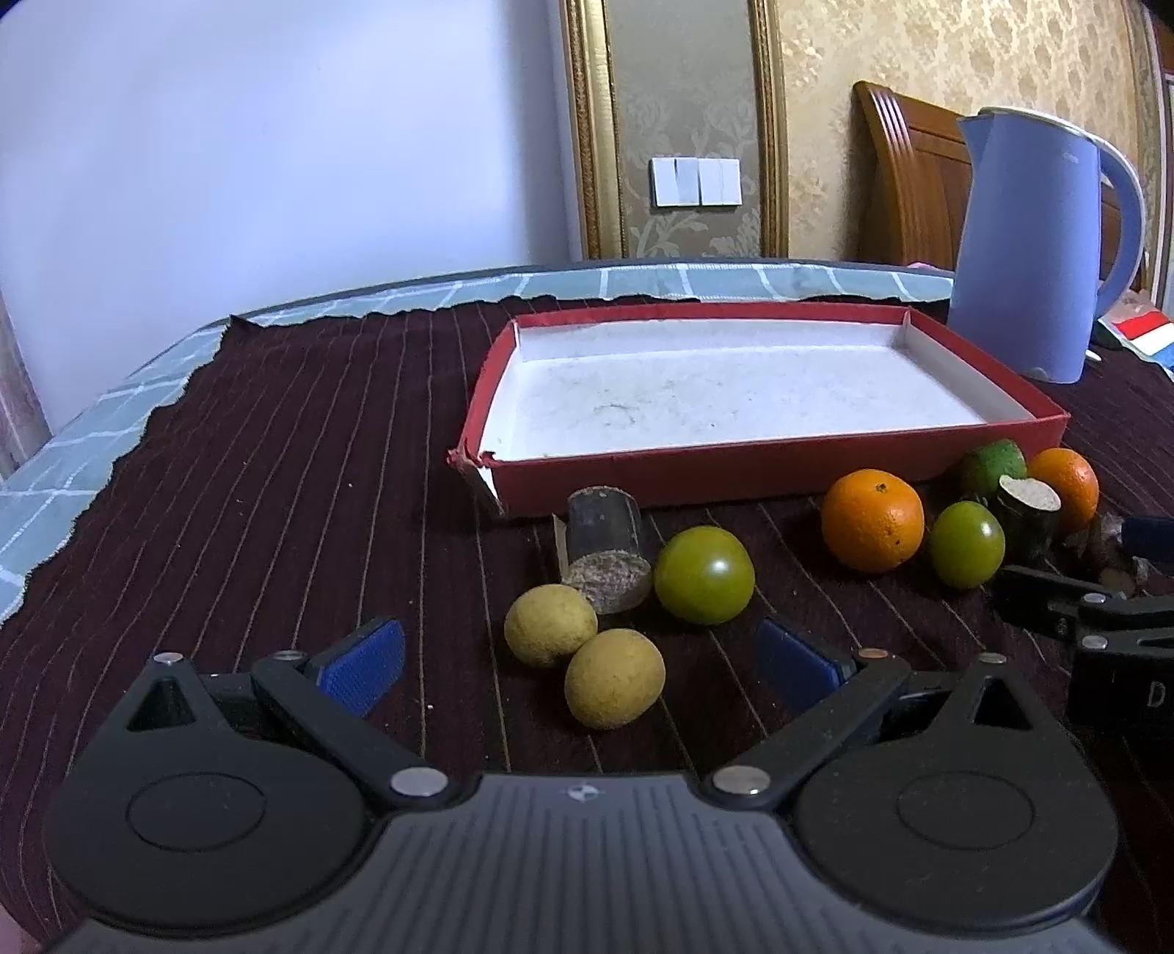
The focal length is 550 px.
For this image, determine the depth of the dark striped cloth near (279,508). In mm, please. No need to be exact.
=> 261 millimeters
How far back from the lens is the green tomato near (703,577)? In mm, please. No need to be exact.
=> 170 millimeters
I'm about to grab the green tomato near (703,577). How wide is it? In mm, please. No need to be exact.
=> 33 millimeters
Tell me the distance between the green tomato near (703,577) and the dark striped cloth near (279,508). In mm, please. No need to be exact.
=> 220 millimeters
